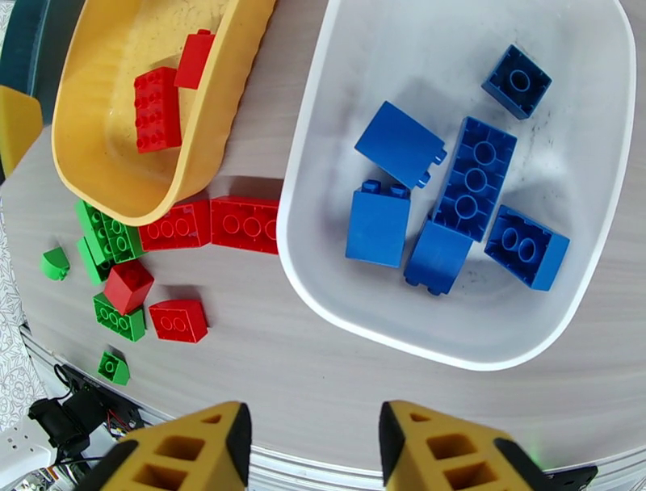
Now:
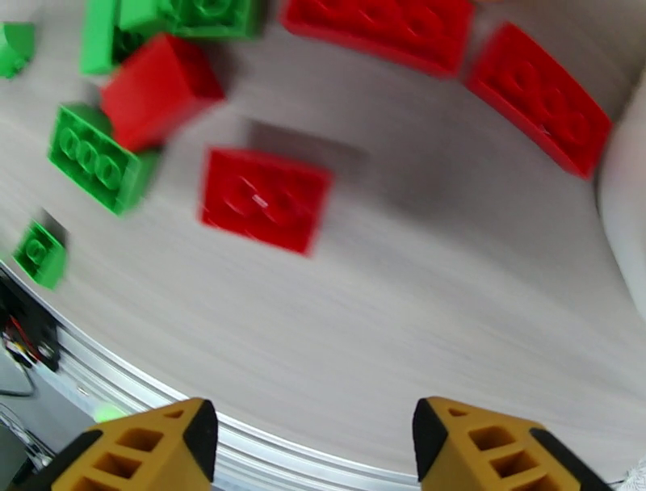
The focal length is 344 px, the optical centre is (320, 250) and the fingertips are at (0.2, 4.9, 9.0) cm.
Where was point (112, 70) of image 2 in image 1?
[102, 283]
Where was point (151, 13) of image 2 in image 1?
[103, 256]
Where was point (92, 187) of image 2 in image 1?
[120, 332]
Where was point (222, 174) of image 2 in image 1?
[157, 317]
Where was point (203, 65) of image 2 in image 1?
[139, 268]
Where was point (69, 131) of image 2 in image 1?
[102, 308]
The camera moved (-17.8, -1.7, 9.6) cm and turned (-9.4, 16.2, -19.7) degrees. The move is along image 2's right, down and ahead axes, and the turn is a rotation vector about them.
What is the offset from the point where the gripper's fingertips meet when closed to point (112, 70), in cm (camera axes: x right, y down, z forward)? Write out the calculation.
Same point in image 1: (102, 283)
Lens distortion: too large to triangulate
Depth ≈ 10.8 cm
Right of the camera ≈ -8.9 cm
Down from the camera ≈ -7.7 cm
From the fingertips = (right, down, depth) − fingertips = (-8.9, -7.7, 10.8) − (0.2, 4.9, 9.0) = (-9.1, -12.6, 1.8) cm
Between the fingers? no
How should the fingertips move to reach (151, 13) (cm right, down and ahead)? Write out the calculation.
Same point in image 1: (103, 256)
Lens distortion: too large to triangulate
Depth ≈ 9.2 cm
Right of the camera ≈ -6.5 cm
Down from the camera ≈ -9.1 cm
From the fingertips = (right, down, depth) − fingertips = (-6.5, -9.1, 9.2) − (0.2, 4.9, 9.0) = (-6.7, -14.0, 0.2) cm
Between the fingers? no
